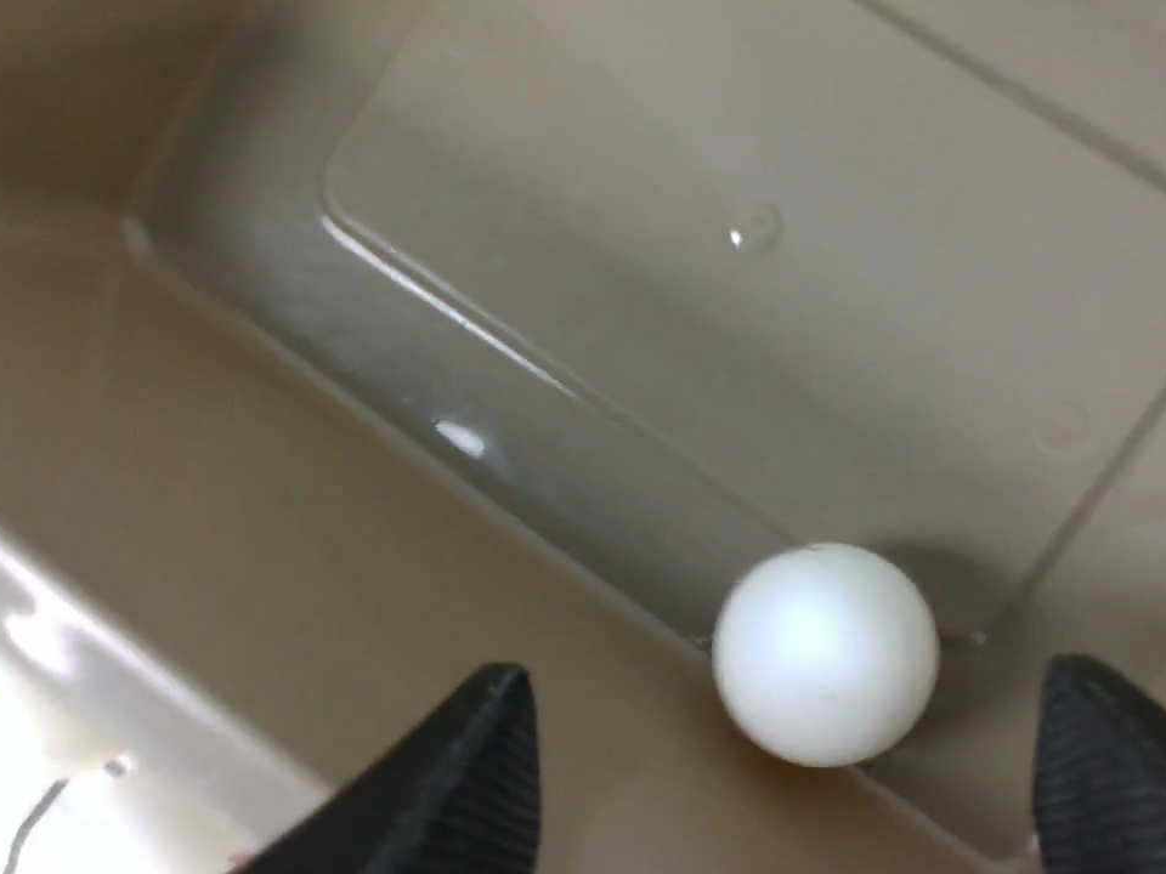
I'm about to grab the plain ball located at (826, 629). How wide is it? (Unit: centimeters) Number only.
4.1
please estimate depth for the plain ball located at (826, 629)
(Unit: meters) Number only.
0.195
